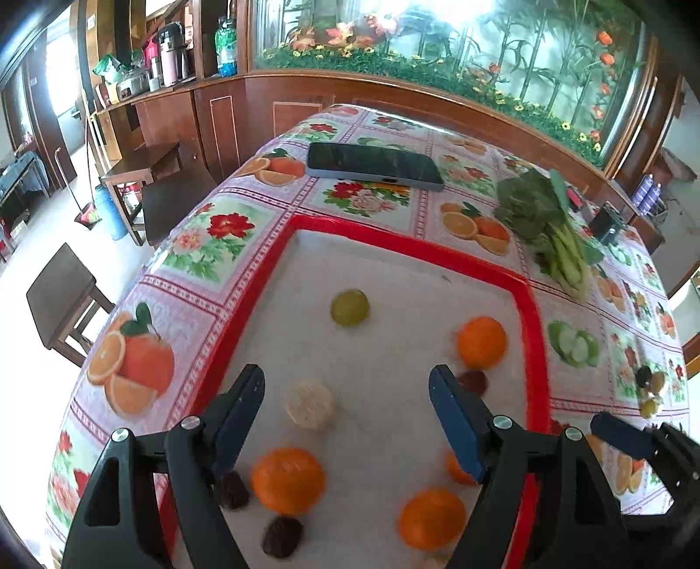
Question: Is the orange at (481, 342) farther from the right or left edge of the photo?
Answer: left

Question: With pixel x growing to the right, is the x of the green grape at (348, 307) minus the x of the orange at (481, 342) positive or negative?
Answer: negative

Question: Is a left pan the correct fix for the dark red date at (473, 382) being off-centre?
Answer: no

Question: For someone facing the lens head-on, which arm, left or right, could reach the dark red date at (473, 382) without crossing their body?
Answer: left

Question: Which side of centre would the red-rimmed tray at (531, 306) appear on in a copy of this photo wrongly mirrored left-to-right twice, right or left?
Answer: right

